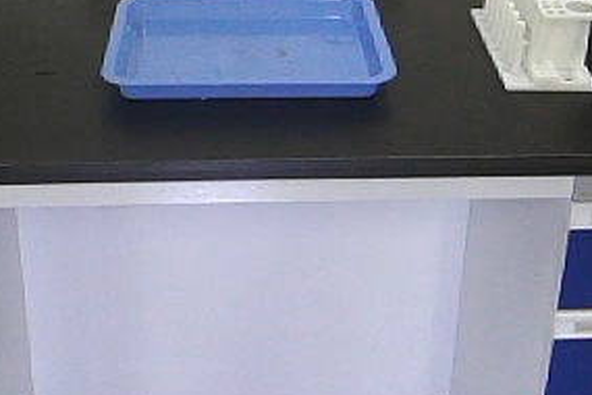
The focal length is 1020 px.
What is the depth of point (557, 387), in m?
1.201
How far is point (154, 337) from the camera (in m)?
1.573
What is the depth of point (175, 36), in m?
1.289
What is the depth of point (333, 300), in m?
1.559
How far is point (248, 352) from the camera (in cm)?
159.6
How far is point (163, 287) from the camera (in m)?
1.539
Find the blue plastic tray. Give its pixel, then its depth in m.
(158, 44), 1.283 m
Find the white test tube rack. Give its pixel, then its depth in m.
(532, 21), 1.166 m
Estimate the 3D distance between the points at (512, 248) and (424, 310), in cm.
31.6
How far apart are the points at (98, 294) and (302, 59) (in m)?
0.549
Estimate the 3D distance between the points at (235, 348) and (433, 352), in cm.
31.4
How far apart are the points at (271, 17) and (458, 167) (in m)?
0.393
